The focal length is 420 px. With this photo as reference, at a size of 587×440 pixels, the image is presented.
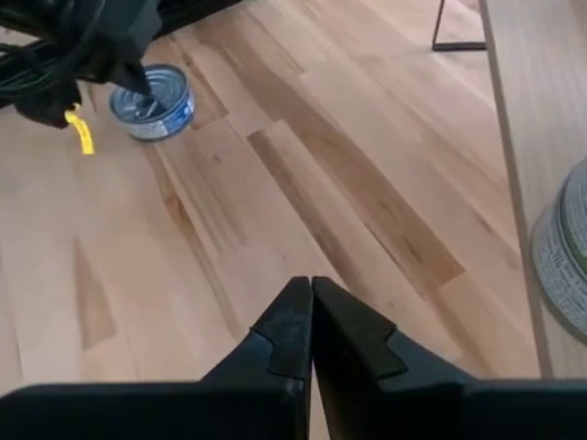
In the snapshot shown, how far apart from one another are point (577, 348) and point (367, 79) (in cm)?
35.9

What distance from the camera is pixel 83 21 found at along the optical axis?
1.017 ft

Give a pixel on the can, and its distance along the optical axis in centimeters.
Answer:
(153, 100), 44.3 centimeters

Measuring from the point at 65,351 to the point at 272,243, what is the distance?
194mm

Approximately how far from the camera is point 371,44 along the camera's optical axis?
0.488 metres

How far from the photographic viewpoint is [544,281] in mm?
171

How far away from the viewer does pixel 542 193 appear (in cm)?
20.2

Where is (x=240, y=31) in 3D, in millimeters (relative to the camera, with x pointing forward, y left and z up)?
(527, 67, 237)

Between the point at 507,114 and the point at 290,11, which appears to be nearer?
the point at 507,114

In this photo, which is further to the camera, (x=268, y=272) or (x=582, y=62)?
(x=268, y=272)

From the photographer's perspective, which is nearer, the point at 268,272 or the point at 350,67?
the point at 268,272

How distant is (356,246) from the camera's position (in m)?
0.361

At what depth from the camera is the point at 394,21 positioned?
50.5 centimetres

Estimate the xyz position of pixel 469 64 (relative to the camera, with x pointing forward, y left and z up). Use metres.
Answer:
(0.458, -0.188, 0.167)

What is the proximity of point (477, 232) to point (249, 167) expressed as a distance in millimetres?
214

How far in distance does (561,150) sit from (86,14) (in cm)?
32.6

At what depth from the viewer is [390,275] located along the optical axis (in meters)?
0.345

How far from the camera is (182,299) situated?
35.1 centimetres
